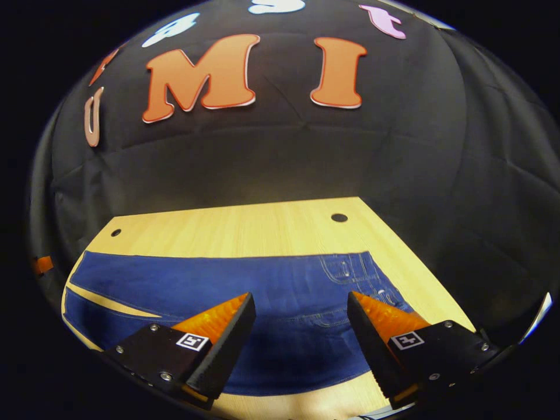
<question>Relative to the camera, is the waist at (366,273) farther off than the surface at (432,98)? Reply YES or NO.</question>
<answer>NO</answer>
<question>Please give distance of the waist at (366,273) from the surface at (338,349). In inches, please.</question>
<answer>roughly 7.8 inches</answer>
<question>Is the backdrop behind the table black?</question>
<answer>Yes, it's black.</answer>
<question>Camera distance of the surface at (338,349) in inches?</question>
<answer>roughly 7.9 inches</answer>
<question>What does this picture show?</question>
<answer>A wide-angle view from a gripper shows a pair of blue jeans laid on a light wooden table, with colourful letters on a black cloth backdrop behind it.</answer>
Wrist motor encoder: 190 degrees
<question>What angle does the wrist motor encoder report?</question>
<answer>The wrist motor encoder reports 190 degrees.</answer>
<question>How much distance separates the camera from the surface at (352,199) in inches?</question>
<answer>roughly 28.8 inches</answer>
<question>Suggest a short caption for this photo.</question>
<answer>Robot gripper over folded denim</answer>
